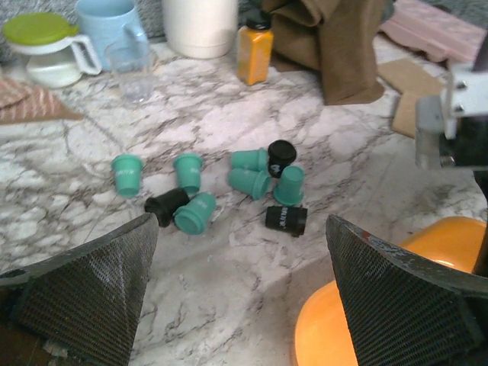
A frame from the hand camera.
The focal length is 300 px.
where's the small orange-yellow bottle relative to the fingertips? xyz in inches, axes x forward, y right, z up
(11.6, 0.9, 9.5)
